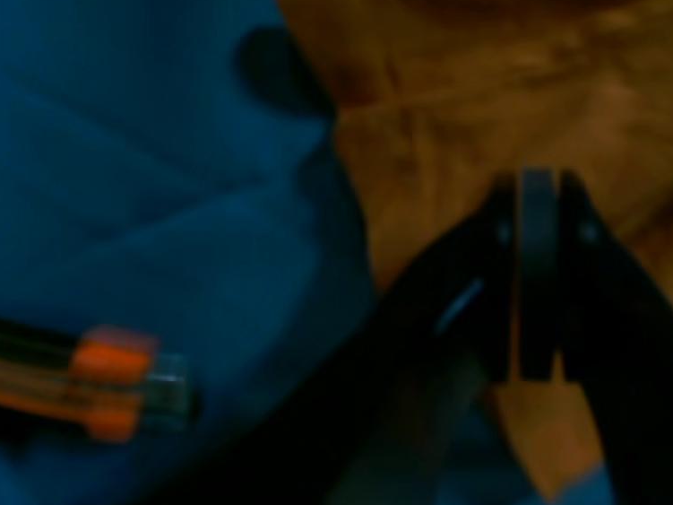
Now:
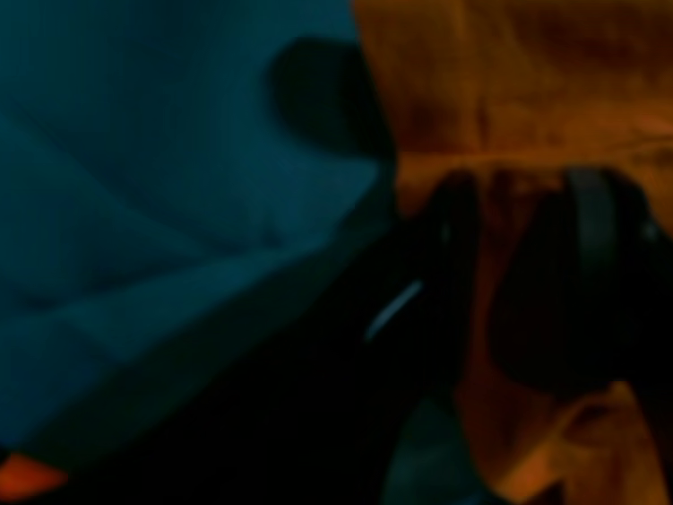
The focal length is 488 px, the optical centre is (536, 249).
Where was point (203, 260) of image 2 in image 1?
[211, 197]
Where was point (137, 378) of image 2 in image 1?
[176, 284]
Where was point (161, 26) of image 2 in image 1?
[166, 33]
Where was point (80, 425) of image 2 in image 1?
[142, 318]
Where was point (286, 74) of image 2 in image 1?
[253, 57]
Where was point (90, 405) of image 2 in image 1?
[147, 304]
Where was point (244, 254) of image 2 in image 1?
[237, 191]
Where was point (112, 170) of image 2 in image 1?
[145, 138]
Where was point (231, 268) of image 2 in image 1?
[230, 202]
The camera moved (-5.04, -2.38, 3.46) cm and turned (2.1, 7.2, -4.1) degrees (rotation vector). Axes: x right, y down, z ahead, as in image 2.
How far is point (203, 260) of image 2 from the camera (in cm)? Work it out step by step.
In image 1: (211, 197)
Lens distortion: small
Corrected for the turn = (211, 197) rotated by (-2.1, -7.2, 4.1) degrees = (120, 183)
Disparity in x = 120 - 203 = -83 px
Pixels from centre = 120 - 536 = -416 px
Depth = (focal length * move right - pixels from centre * move ahead) / disparity = (488 * (-5.04) - (-416) * 3.46) / (-83) = (-2459.52 - (-1439.36)) / (-83) = -1020.16 / (-83) = 12.3 cm
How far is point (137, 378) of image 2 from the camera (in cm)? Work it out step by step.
In image 1: (176, 284)
Lens distortion: small
Corrected for the turn = (176, 284) rotated by (-2.1, -7.2, 4.1) degrees = (67, 276)
Disparity in y = 276 - 378 = -102 px
Pixels from centre = 276 - 249 = 27 px
Depth = (focal length * move down - pixels from centre * move ahead) / disparity = (488 * (-2.38) - 27 * 3.46) / (-102) = (-1161.44 - 93.42) / (-102) = -1254.86 / (-102) = 12.3 cm
